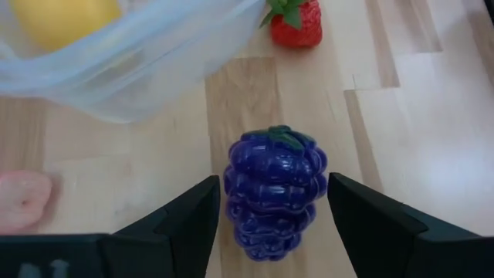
**Starting at the strawberry at 294,15 and applying the offset to the yellow toy lemon twice, on which side of the yellow toy lemon do you land, right or left?**
Left.

**If the next step is backing off from the yellow toy lemon, which way, left or right in the camera image, should the gripper head?**
Right.

